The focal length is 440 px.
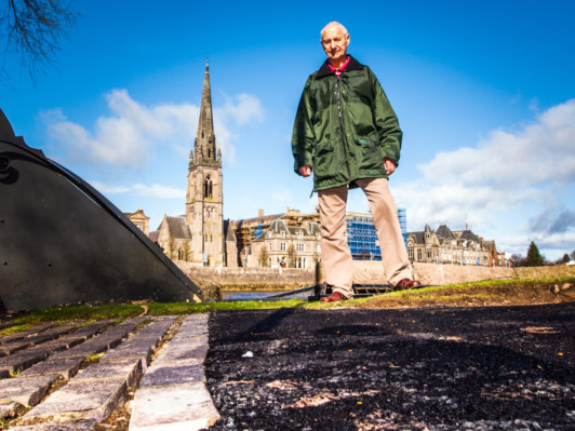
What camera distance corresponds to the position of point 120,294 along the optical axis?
23.3 ft

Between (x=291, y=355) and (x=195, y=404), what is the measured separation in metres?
0.83

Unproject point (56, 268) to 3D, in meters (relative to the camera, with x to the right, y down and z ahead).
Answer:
(-3.47, 0.80, 6.77)

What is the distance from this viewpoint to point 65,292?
675cm

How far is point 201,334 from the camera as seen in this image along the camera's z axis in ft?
10.4

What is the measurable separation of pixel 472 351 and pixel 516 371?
380 millimetres

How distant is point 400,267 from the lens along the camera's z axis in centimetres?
528

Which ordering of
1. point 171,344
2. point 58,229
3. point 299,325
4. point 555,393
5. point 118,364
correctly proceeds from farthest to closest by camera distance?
point 58,229 > point 299,325 > point 171,344 > point 118,364 > point 555,393

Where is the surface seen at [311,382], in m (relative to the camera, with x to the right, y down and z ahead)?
(0.10, 0.64, 1.67)

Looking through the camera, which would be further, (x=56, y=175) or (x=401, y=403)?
(x=56, y=175)

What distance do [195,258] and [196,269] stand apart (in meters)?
22.5

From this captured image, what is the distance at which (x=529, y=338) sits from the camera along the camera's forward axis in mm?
2274

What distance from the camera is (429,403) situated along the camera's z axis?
4.39ft

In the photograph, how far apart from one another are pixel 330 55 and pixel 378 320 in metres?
3.31

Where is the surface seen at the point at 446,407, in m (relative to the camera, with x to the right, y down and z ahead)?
(0.48, 0.58, 1.29)

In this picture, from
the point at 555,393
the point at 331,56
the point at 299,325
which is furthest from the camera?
the point at 331,56

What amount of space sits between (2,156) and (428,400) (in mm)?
6922

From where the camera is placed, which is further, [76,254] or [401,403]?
[76,254]

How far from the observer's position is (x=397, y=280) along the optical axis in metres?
5.32

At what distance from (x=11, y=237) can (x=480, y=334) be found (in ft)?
21.2

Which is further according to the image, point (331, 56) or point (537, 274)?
point (537, 274)

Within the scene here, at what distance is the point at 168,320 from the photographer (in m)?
4.38

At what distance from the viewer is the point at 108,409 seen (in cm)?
150
